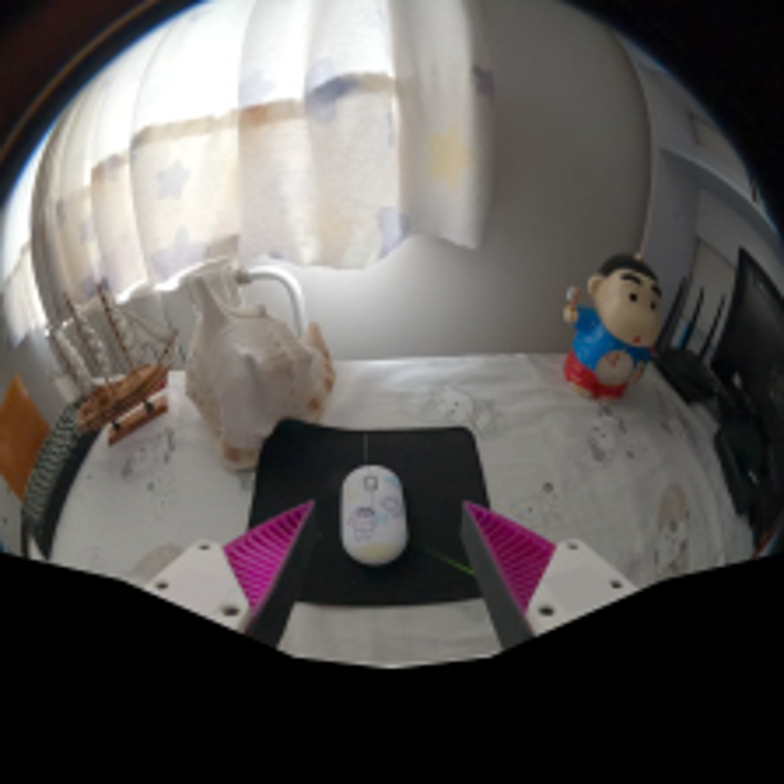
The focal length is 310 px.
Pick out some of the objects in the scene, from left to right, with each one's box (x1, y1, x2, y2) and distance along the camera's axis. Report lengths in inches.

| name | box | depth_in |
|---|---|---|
| black mouse pad | [248, 420, 490, 606] | 12.6 |
| white computer mouse | [340, 466, 410, 567] | 10.2 |
| cartoon boy figurine | [564, 256, 662, 399] | 12.3 |

